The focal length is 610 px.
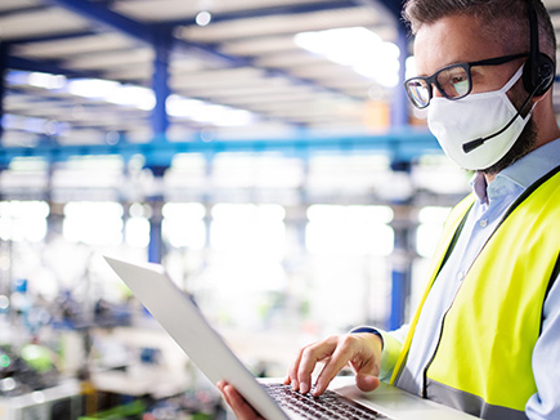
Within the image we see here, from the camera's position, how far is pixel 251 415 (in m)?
1.11

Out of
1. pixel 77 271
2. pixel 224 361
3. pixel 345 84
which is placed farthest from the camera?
pixel 77 271

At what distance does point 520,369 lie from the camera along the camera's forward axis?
1.00 m

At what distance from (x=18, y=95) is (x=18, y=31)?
3.91 m

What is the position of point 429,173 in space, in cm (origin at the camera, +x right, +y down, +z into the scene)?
(241, -59, 962)

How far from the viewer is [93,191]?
8.23 m

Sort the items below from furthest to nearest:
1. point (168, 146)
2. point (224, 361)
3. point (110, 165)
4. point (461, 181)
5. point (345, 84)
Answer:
point (110, 165), point (345, 84), point (461, 181), point (168, 146), point (224, 361)

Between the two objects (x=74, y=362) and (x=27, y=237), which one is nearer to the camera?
(x=74, y=362)

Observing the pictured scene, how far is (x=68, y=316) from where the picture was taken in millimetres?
9782

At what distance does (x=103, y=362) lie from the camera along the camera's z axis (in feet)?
30.0

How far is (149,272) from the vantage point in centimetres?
110

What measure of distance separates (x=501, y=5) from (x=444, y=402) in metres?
0.78

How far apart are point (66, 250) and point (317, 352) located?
19656 millimetres

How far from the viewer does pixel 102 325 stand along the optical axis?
31.1ft

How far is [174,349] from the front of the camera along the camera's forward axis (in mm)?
9123

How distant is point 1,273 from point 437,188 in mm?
8124

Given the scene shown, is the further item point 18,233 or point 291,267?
point 291,267

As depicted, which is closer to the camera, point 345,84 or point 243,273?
point 345,84

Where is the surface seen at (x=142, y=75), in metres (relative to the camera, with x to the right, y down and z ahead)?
(-2.38, -2.33, 10.72)

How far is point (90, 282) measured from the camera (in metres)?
10.9

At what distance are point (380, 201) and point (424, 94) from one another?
491 centimetres

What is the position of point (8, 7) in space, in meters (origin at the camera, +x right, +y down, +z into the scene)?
(-3.53, -2.64, 8.19)

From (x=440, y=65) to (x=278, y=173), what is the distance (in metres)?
11.0
